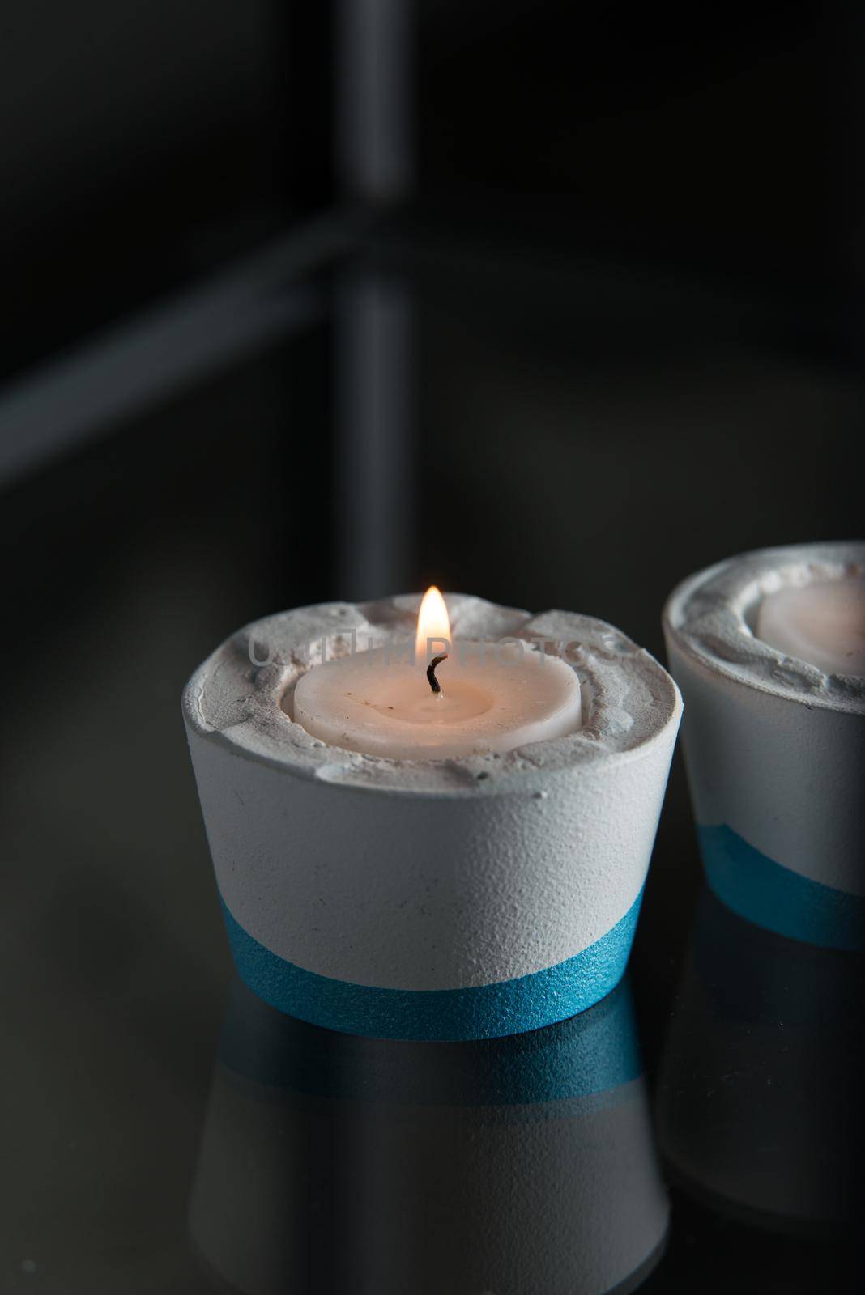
1. Quick one: is the white concrete candle holder at <429, 833> under 8.1 centimeters wide?
A. Yes B. No
A
2. Checking: how far is the textured concrete rim at <525, 770> from my camera right now?
A. 45 centimeters B. 19 centimeters C. 29 centimeters
C
3. If you measured the textured concrete rim at <525, 770> with a tape, what would you get along its longest side?
A. 53 centimeters B. 7 centimeters C. 13 centimeters D. 27 centimeters
B
